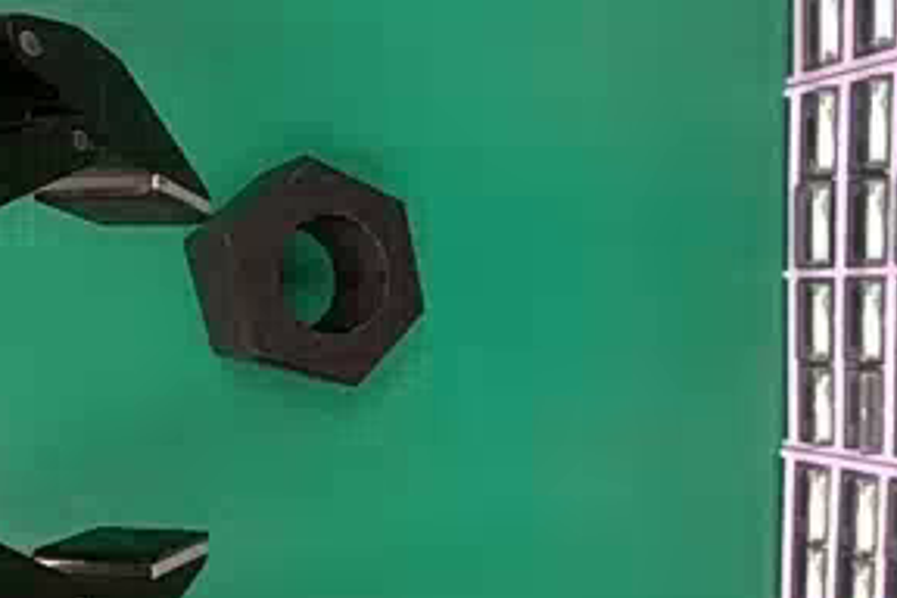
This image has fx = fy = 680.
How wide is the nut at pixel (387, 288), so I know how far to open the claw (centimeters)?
about 9.2 cm
